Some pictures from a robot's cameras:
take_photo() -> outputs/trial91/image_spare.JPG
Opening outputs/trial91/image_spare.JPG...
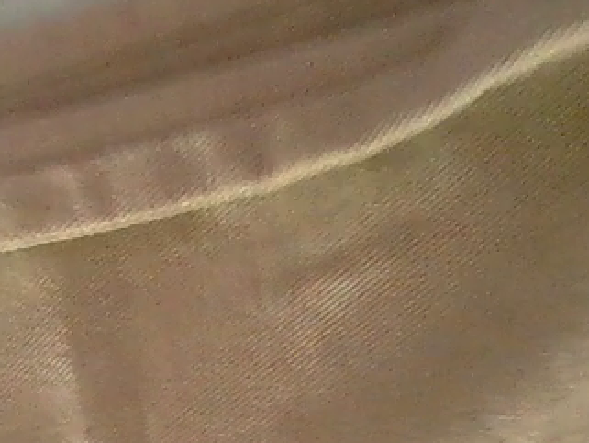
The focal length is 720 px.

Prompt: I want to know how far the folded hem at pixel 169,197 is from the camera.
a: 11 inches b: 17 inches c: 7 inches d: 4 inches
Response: c

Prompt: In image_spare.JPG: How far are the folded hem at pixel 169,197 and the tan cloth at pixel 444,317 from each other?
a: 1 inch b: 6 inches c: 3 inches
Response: c

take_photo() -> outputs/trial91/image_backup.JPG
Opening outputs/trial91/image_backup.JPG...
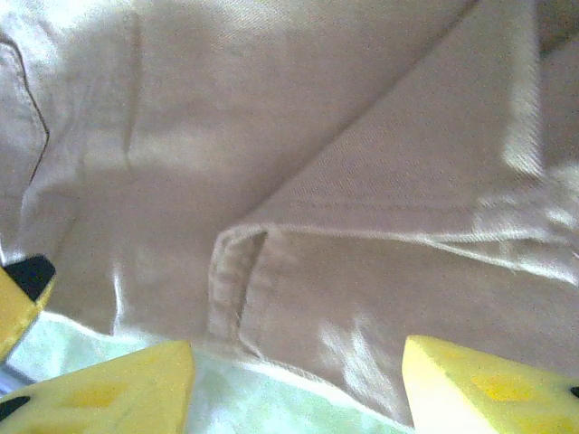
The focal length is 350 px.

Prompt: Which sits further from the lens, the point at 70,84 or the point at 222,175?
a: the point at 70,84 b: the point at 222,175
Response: a

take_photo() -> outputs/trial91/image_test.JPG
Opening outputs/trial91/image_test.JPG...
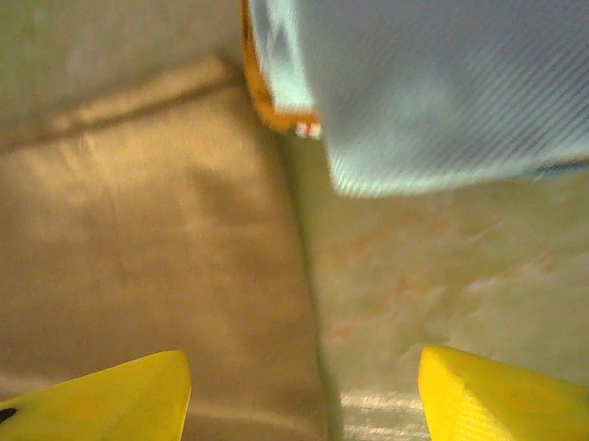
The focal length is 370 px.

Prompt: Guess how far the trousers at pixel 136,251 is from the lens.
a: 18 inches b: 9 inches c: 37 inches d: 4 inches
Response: b

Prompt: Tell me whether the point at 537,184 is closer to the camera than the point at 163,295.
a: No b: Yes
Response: b

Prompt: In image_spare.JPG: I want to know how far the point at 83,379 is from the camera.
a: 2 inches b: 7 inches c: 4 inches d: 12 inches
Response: b

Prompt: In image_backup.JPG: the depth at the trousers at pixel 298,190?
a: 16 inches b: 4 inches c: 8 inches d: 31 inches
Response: c

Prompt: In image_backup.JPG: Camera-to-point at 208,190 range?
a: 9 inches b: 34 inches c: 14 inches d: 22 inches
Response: a

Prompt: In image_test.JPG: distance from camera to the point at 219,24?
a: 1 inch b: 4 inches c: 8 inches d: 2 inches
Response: c

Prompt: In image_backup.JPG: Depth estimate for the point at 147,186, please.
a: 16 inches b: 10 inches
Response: b

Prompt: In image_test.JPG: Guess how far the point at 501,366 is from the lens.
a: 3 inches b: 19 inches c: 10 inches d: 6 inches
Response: a

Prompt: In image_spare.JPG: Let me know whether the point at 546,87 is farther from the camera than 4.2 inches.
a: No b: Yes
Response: b

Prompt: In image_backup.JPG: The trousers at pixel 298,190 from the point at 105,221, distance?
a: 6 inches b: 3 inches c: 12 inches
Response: a

